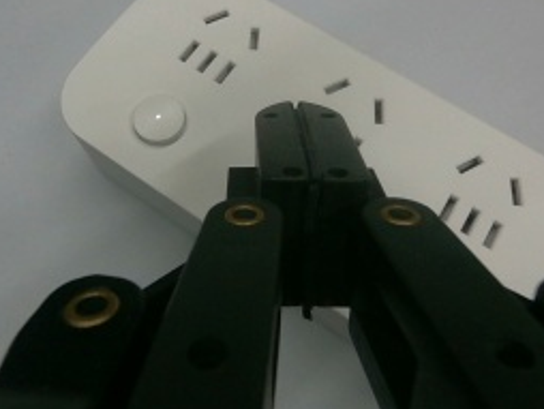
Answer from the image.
How far does the round button lie from the point of view of this shot? A rough figure will do. Say it as you would aloud. Answer: five inches
